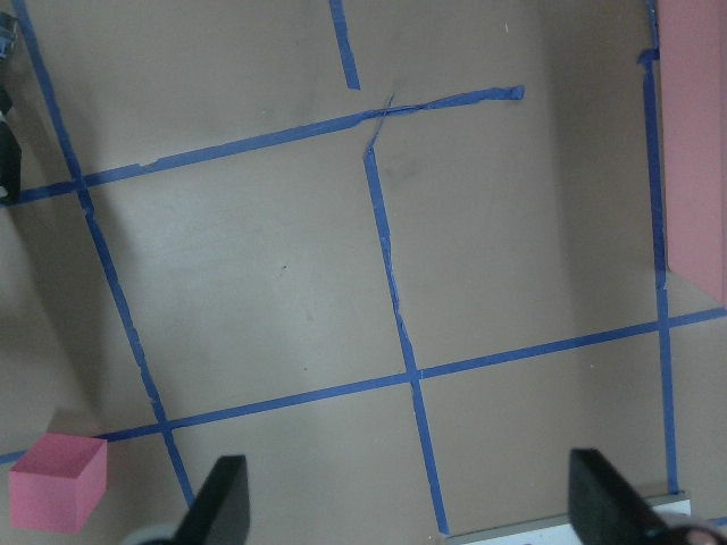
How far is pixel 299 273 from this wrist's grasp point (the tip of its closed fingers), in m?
0.320

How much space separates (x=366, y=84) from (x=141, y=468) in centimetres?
41.9

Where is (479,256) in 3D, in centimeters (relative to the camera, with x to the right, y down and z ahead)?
(10.2, -1.6, 46.6)

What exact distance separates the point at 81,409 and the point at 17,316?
10.4 centimetres

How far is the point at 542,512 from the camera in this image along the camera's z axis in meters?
0.540

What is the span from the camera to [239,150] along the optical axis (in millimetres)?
438

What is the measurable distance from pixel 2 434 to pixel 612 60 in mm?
644

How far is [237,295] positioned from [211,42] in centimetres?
21.0

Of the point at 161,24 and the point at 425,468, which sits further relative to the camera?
the point at 425,468

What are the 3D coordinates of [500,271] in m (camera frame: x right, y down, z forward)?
(0.121, -0.002, 0.471)

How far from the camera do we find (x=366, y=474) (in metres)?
0.524

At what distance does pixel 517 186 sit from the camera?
1.479 feet

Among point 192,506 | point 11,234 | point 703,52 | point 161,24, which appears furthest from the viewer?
point 11,234

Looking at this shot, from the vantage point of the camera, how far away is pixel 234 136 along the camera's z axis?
435mm

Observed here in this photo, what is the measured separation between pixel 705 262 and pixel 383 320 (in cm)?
26.4

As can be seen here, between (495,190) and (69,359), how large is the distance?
16.30 inches

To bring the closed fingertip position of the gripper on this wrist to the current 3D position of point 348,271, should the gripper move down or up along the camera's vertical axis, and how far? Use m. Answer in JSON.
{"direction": "up", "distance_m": 0.060}

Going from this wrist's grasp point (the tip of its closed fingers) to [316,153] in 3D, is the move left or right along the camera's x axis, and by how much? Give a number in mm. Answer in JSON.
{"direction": "left", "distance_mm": 53}

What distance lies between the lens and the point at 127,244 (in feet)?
1.501

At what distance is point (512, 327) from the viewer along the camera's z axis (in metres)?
0.485

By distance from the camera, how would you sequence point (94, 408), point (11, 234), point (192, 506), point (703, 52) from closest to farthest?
point (192, 506)
point (703, 52)
point (11, 234)
point (94, 408)

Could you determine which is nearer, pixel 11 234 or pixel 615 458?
pixel 11 234

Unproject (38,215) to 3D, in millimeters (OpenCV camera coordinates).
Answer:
(-279, -51, 449)

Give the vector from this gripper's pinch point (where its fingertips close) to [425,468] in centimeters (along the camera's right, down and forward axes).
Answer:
(4.8, 13.5, 36.3)

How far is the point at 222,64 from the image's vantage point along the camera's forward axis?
0.420 m

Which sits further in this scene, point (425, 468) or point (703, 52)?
point (425, 468)

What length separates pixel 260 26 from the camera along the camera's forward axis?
413 millimetres
